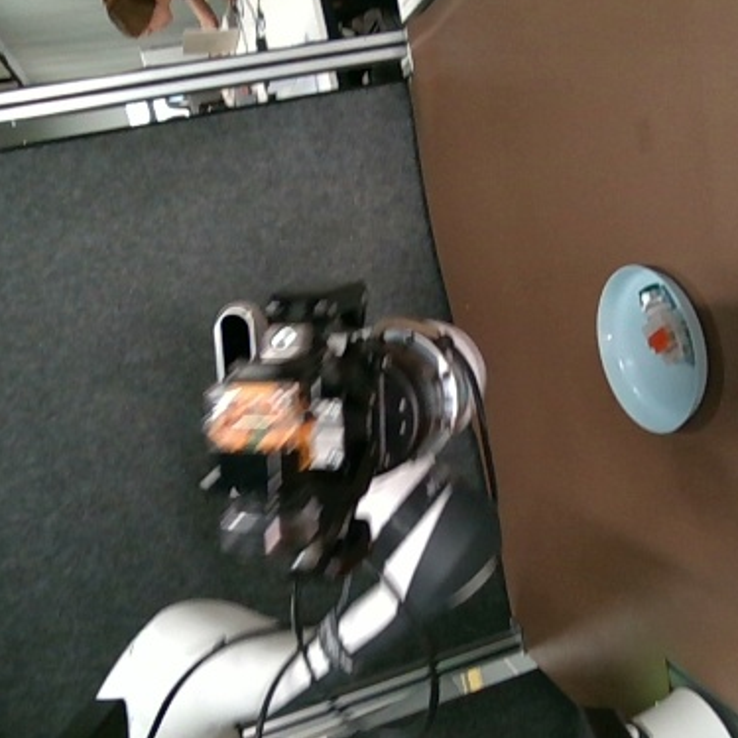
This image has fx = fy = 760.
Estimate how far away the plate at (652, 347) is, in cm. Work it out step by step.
Real size ≈ 17.9 cm
Opposite edges: (632, 266), (672, 429)
Apparent size = √((672 − 632)² + (429 − 266)²) = 168 px
Depth = focal length × real size / apparent size = 760 × 17.9 / 168 = 81.0 cm
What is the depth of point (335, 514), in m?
0.391
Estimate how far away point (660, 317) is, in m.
0.780
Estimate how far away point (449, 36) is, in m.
1.122
